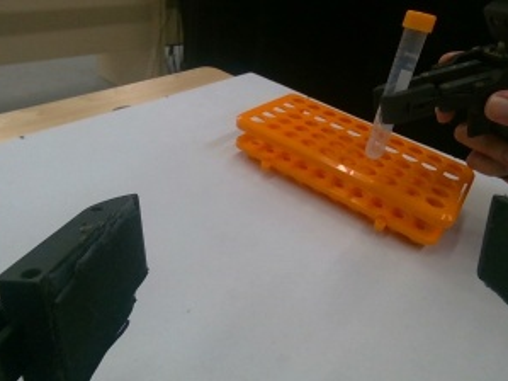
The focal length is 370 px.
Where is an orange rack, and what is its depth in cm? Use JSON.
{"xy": [338, 157], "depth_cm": 37.0}
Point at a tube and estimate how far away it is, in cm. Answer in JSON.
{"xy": [395, 80], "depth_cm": 28.2}
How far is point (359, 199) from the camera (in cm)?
36.4
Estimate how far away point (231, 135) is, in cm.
47.0
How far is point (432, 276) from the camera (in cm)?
32.8
